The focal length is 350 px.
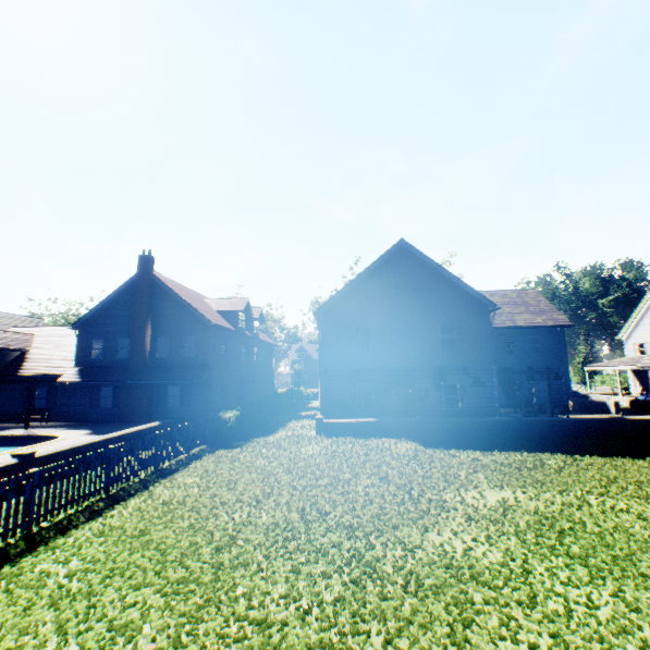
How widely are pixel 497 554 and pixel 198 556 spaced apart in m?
5.41

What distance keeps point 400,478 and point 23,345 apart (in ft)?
106

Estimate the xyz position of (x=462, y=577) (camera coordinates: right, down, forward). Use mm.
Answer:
(2182, 4003, 5574)

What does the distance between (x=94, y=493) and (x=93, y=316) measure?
68.7 feet

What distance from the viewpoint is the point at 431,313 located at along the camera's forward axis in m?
21.0

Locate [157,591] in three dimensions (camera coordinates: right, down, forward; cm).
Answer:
(-260, 415, 557)

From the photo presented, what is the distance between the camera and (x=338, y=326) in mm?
21402

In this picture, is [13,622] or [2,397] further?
[2,397]

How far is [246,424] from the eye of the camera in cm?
2025

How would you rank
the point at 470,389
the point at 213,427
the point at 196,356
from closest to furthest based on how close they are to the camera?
1. the point at 213,427
2. the point at 470,389
3. the point at 196,356

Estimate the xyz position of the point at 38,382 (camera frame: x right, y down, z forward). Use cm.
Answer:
(-2107, 426, 2619)

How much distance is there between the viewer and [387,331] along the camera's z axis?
831 inches

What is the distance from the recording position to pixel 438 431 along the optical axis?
58.1 ft

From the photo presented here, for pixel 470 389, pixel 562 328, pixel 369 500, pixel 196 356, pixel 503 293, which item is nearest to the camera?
pixel 369 500

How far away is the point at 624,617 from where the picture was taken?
470cm

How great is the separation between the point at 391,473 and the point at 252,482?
14.5 feet

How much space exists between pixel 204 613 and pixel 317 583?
67.3 inches

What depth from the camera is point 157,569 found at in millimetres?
6033

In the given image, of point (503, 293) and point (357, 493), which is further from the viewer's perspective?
point (503, 293)

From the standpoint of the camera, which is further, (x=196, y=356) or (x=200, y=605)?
(x=196, y=356)

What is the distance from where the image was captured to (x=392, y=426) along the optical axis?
17906mm

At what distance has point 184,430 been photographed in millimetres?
14637

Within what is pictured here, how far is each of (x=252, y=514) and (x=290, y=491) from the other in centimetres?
167
